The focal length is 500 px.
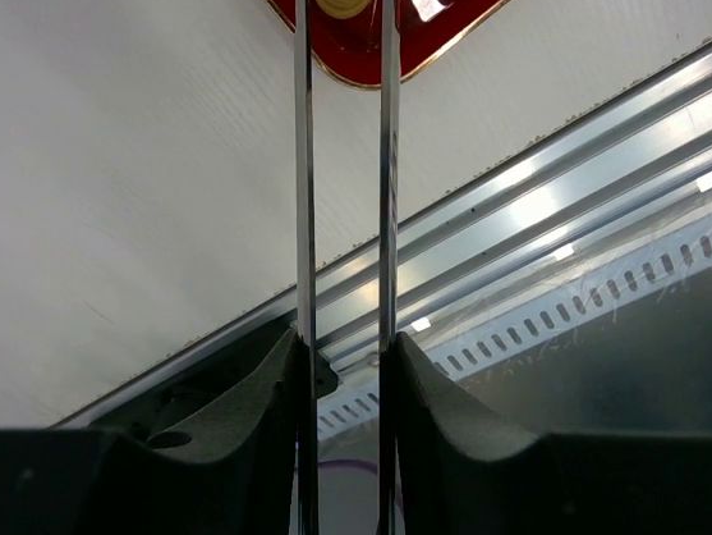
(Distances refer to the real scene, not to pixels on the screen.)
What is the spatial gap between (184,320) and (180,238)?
6.3 cm

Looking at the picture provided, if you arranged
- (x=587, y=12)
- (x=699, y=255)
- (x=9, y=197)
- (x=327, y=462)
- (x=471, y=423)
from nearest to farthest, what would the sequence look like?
1. (x=471, y=423)
2. (x=587, y=12)
3. (x=9, y=197)
4. (x=699, y=255)
5. (x=327, y=462)

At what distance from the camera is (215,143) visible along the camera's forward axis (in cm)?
25.4

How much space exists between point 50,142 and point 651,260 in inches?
13.27

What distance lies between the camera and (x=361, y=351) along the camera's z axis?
337mm

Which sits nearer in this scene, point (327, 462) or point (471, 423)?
point (471, 423)

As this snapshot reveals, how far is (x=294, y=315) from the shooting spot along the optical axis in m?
0.321

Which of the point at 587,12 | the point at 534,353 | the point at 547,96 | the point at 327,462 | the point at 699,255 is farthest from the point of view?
the point at 327,462

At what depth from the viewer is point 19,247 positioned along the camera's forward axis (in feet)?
0.949

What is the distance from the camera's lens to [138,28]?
0.731 ft

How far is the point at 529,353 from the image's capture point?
33.9 cm

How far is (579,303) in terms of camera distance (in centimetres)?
31.4

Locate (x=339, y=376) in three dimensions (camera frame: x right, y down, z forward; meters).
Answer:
(-0.012, 0.077, 0.349)

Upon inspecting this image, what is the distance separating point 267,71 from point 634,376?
316 millimetres

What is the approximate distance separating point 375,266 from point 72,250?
0.177 m

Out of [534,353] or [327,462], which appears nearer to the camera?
[534,353]

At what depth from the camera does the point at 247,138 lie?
0.253m

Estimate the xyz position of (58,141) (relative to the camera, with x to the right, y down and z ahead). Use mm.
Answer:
(-150, -63, 253)

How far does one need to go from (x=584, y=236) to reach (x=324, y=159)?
0.505 feet

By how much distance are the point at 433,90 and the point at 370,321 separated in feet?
0.486

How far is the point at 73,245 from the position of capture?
28.8 cm

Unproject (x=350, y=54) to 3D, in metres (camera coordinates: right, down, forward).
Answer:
(-0.002, -0.093, 0.222)

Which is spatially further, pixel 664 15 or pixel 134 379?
pixel 134 379
